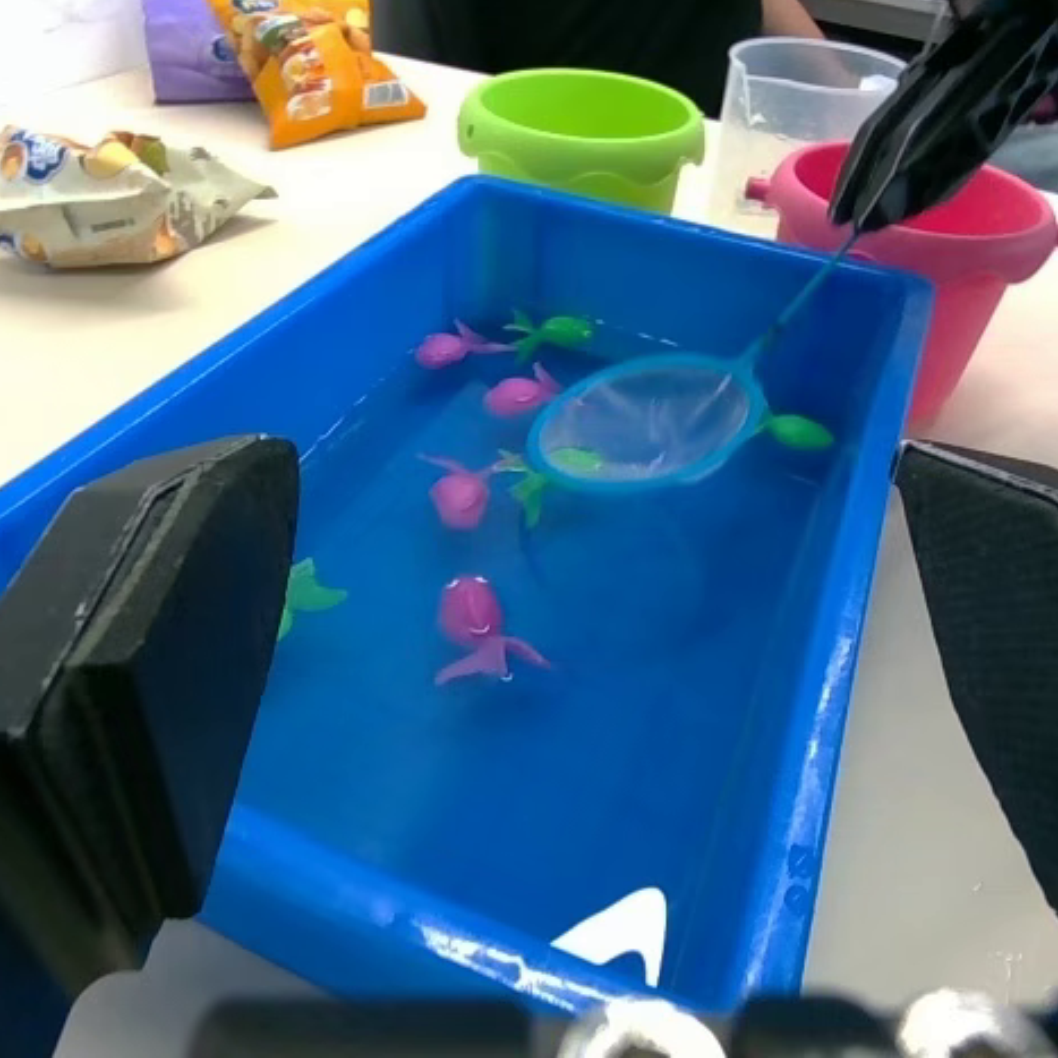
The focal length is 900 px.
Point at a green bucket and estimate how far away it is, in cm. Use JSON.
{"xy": [538, 141], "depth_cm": 40.0}
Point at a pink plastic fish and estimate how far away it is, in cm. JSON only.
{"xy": [472, 617], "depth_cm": 25.6}
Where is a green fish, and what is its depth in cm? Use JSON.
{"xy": [562, 331], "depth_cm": 39.4}
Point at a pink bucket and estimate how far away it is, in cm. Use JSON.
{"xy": [1011, 243], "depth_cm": 31.9}
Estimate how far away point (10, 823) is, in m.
0.06
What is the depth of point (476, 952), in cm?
13.9
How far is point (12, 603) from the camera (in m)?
0.06
